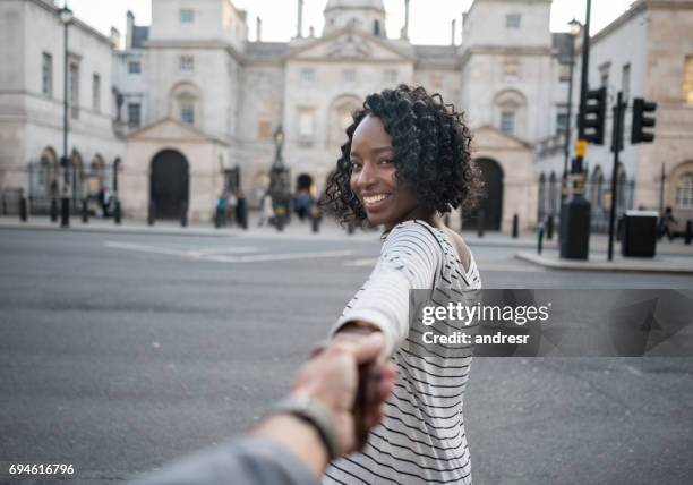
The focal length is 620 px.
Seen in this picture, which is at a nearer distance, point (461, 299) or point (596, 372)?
point (461, 299)

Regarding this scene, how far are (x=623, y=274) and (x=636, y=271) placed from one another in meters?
0.45

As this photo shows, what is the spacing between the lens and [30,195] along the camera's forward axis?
3142cm

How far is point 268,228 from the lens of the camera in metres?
27.2

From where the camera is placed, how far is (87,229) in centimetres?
2102

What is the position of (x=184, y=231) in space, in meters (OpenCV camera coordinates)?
(-5.64, -0.37, 21.36)

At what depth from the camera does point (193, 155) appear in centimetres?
3159

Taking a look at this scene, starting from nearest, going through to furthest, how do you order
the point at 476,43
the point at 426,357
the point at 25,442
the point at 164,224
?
1. the point at 426,357
2. the point at 25,442
3. the point at 164,224
4. the point at 476,43

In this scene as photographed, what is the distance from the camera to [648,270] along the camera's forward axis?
12328mm

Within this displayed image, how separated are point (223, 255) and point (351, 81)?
133 feet

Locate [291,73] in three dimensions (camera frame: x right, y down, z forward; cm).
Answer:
(-469, -1447, 5259)

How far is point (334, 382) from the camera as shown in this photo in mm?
713

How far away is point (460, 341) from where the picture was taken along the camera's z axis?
1.47m

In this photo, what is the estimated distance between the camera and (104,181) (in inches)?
1630

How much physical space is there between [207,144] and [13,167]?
10.5m

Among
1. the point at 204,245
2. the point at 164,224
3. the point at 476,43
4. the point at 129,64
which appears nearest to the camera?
the point at 204,245

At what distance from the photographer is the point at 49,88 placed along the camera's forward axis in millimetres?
36031

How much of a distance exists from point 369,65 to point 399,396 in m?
52.6

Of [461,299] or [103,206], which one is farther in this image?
[103,206]

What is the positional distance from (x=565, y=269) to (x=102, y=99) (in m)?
39.3

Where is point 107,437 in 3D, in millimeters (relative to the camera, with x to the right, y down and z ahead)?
(-1417, 1156, 3641)

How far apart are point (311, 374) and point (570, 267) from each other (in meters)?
12.9

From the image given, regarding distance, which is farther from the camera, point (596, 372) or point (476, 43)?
point (476, 43)
